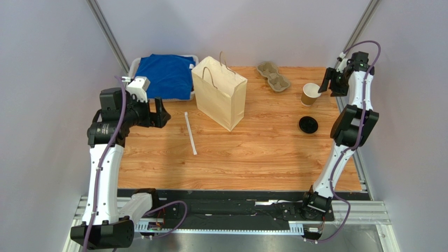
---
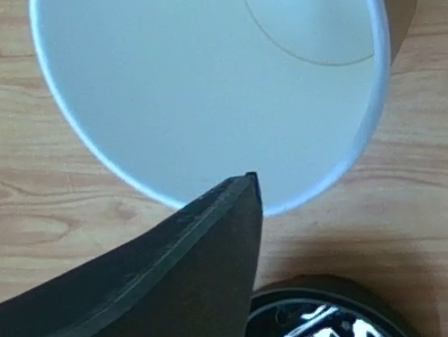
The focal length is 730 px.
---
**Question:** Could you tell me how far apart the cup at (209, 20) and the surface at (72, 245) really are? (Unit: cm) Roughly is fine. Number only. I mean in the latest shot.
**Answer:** 15

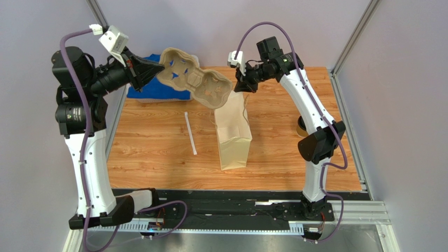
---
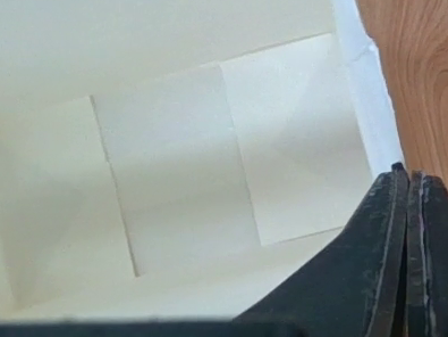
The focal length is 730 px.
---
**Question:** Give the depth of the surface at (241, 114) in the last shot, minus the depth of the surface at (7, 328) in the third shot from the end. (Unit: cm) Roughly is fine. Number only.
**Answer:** 33

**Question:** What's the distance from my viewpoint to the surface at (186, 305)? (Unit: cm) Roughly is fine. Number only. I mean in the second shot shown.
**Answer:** 11

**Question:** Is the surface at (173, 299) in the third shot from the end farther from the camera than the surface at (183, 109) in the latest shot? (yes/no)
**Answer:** No

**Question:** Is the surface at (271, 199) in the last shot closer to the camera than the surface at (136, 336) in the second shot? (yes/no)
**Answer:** No

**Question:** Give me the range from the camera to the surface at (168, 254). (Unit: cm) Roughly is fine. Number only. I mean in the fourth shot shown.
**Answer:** 42

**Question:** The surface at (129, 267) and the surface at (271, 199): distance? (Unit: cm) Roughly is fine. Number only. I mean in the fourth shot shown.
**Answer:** 8

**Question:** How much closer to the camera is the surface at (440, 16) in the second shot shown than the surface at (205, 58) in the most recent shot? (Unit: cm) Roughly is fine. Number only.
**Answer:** 17

